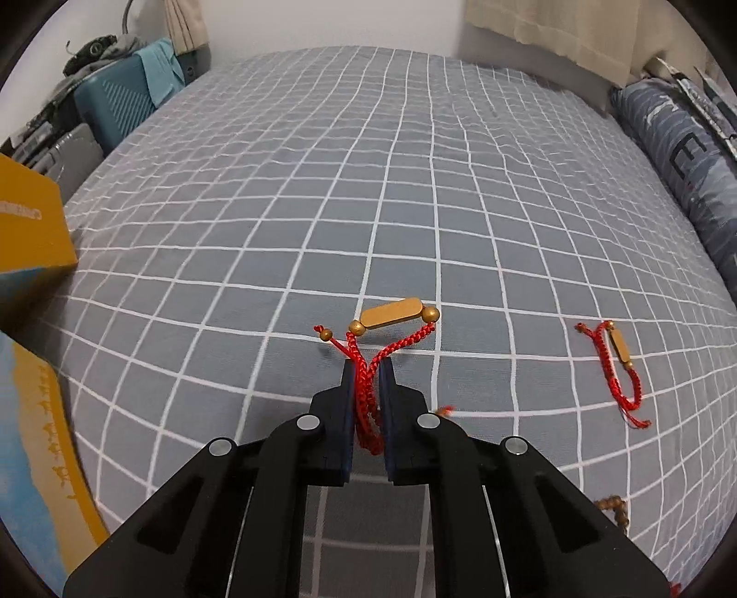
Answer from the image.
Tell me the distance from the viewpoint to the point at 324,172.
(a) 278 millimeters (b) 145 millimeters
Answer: (a) 278 millimeters
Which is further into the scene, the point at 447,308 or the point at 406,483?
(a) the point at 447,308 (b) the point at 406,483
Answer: (a) the point at 447,308
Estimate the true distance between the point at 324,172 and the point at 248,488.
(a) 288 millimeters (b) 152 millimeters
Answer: (a) 288 millimeters
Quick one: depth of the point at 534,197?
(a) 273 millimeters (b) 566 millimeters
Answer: (a) 273 millimeters
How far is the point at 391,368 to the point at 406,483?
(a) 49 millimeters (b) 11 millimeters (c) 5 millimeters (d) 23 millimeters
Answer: (a) 49 millimeters
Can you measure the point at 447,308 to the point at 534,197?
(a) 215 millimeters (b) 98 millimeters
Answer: (a) 215 millimeters
